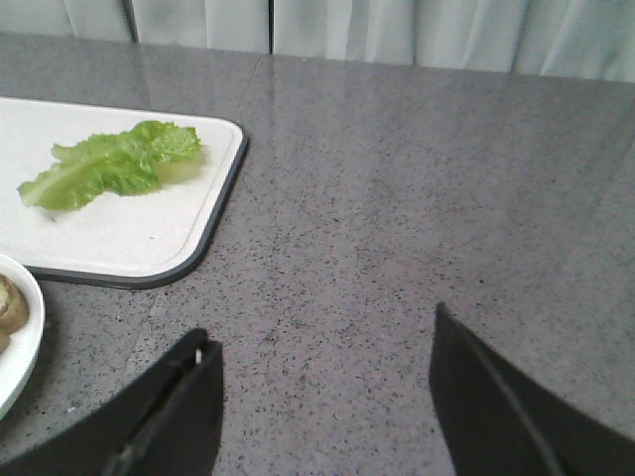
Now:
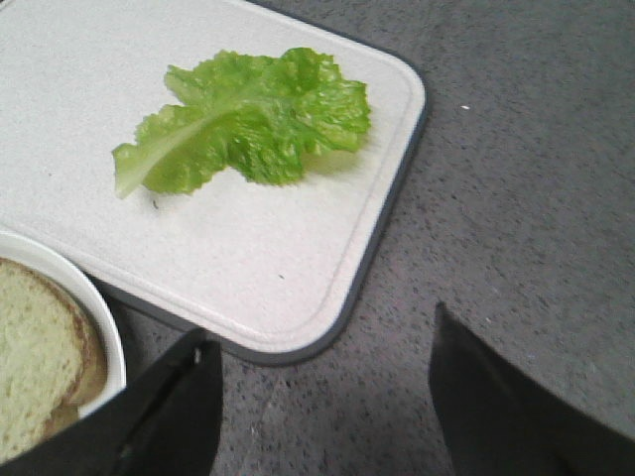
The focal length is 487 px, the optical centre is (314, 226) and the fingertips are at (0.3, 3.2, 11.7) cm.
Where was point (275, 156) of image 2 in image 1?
[138, 177]
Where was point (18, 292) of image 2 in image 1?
out of view
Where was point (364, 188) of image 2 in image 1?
[206, 185]
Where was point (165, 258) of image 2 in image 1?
[64, 244]
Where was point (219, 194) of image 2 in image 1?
[100, 206]
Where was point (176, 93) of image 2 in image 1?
[61, 159]
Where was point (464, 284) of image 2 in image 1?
[284, 222]
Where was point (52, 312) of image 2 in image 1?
out of view
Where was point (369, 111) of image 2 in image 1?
[200, 141]
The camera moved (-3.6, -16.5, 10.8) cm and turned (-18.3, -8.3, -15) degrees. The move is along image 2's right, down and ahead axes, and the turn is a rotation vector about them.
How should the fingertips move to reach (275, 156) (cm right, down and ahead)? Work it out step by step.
Match in image 1: (138, 177)
Lens distortion: small
Corrected for the turn = (138, 177) rotated by (18.3, 8.3, 15) degrees = (241, -23)
Shift in y = -23 - 156 = -179 px
Pixels from centre = -23 - 226 = -249 px
Depth = (focal length * move down - pixels from centre * move ahead) / shift = (487 * (-16.5) - (-249) * 10.8) / (-179) = (-8035.5 - (-2689.2)) / (-179) = -5346.3 / (-179) = 29.9 cm
Right of the camera = (x - centre x) * depth / focal length = (275 - 314) * 29.9 / 487 = -2.4 cm
Down from the camera = (y - centre y) * depth / focal length = (156 - 226) * 29.9 / 487 = -4.3 cm
Offset = (right, down, depth) - fingertips = (-2.4, -4.3, 29.9) - (0.3, 3.2, 11.7) = (-2.7, -7.5, 18.2) cm
Between the fingers? no
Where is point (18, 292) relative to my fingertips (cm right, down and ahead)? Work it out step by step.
Match in image 1: out of view, so can't triangulate
Estimated depth ≈ 23.0 cm
Right of the camera ≈ -13.8 cm
Down from the camera ≈ 3.0 cm
Offset = (right, down, depth) - fingertips = (-13.8, 3.0, 23.0) - (0.3, 3.2, 11.7) = (-14.1, -0.2, 11.3) cm
Between the fingers? no
